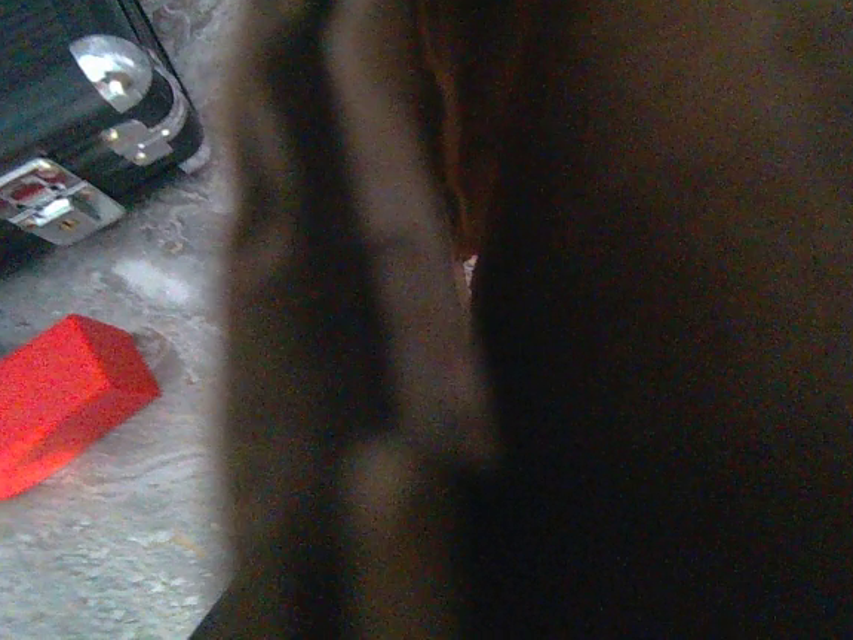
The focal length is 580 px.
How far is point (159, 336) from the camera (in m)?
0.211
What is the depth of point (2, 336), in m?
0.213
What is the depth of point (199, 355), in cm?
20.9
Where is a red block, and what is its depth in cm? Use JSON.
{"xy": [66, 388], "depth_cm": 17.7}
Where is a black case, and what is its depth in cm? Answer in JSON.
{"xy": [95, 116], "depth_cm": 17.4}
